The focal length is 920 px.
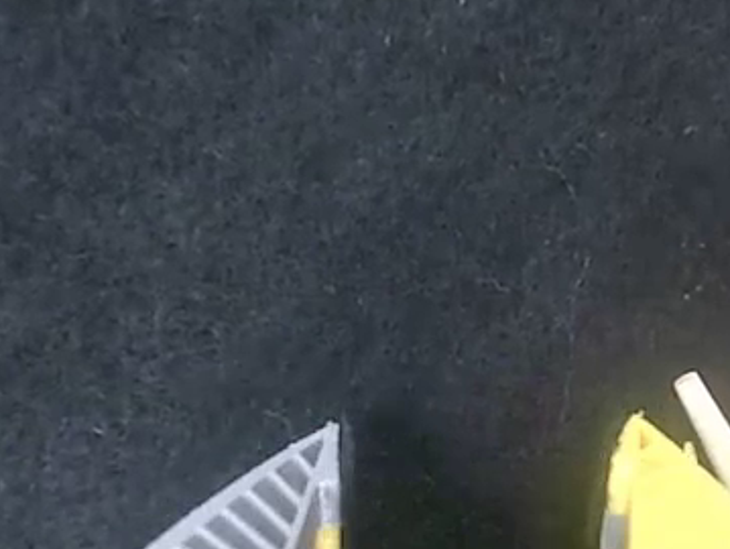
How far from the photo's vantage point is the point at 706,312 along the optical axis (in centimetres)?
13.0

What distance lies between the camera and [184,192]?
12.8 centimetres

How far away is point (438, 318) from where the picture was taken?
0.425 feet

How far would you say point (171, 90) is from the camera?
0.420 ft

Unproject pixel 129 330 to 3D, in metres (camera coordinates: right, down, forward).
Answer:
(-0.032, 0.008, 0.129)

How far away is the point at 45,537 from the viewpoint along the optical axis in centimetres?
12.9

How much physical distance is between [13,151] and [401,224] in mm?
52

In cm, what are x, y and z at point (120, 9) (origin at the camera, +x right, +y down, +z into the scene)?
(-3.2, -3.5, 12.8)

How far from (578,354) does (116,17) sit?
7.8 cm

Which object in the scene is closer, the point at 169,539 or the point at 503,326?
the point at 169,539

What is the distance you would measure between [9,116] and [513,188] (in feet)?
0.222

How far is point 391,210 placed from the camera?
0.129 metres

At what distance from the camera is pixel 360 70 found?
129mm

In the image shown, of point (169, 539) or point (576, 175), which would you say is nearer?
point (169, 539)

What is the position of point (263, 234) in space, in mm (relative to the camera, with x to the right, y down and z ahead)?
(-14, -5, 129)

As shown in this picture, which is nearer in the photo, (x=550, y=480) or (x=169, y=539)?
(x=169, y=539)

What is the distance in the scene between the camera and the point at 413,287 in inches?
5.09

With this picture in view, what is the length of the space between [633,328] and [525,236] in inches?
0.81

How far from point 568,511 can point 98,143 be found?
8.3 cm

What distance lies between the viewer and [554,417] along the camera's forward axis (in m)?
0.130
